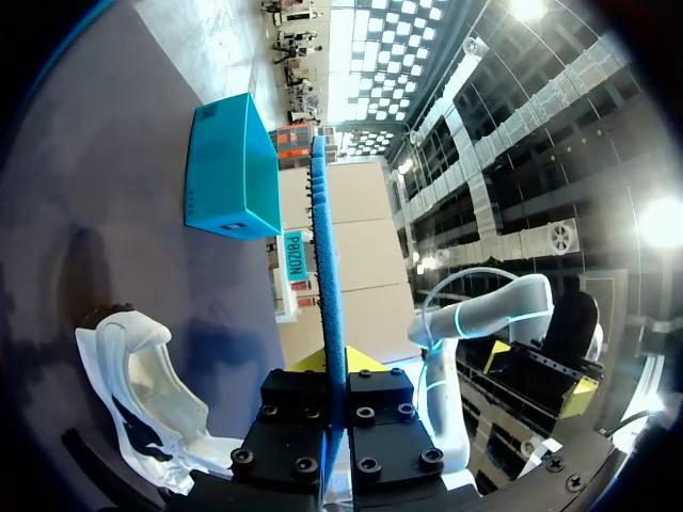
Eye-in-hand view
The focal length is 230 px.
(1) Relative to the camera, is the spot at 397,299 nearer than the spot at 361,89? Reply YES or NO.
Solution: YES
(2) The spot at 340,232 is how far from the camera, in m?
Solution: 2.55
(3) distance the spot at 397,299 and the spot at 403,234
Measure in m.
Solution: 6.33
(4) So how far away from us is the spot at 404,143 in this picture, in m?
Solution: 7.76
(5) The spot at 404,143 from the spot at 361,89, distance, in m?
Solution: 2.94
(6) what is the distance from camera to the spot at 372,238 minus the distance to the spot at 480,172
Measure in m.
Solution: -1.97
